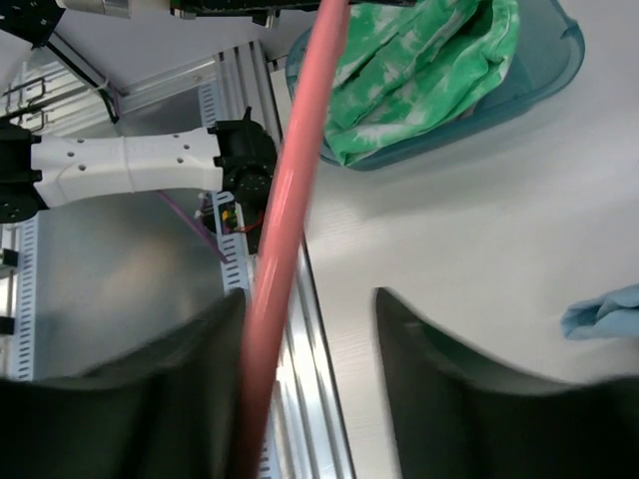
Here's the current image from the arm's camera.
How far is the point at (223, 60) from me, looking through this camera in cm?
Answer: 70.8
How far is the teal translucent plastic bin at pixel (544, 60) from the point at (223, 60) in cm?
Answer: 52.1
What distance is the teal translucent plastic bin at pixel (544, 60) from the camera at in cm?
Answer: 51.8
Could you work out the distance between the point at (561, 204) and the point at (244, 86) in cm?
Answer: 52.9
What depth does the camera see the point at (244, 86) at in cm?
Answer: 68.0
